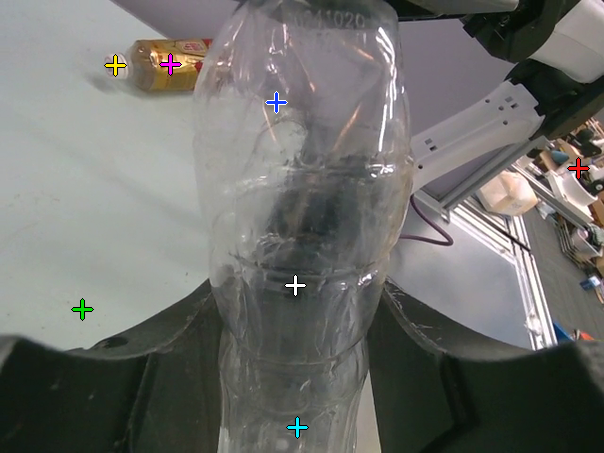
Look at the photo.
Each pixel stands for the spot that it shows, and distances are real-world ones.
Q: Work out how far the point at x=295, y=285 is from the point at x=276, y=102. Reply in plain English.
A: distance from the point at x=295, y=285 to the point at x=276, y=102 is roughly 1.8 in
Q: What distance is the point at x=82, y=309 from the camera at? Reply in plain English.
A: The point at x=82, y=309 sits 13.2 in from the camera.
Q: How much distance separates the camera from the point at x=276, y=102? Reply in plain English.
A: From the viewpoint of this photo, the point at x=276, y=102 is 3.3 in away.
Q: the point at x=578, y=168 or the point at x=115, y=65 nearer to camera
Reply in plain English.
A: Looking at the point at x=578, y=168 and the point at x=115, y=65, what sits nearer the lens is the point at x=115, y=65.
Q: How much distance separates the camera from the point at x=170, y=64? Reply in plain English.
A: Along the camera's viewing axis, the point at x=170, y=64 is 20.2 in out.
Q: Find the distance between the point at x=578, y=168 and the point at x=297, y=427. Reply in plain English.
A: In the real scene, the point at x=578, y=168 and the point at x=297, y=427 are separated by 55.5 in, point to point.
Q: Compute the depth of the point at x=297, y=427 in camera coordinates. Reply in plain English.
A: From where the picture was taken, the point at x=297, y=427 is about 4.4 in away.
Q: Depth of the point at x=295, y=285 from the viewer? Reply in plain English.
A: The camera sees the point at x=295, y=285 at a depth of 3.7 in.
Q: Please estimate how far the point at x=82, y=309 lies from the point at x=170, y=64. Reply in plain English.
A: The segment joining the point at x=82, y=309 and the point at x=170, y=64 has a length of 13.9 in.
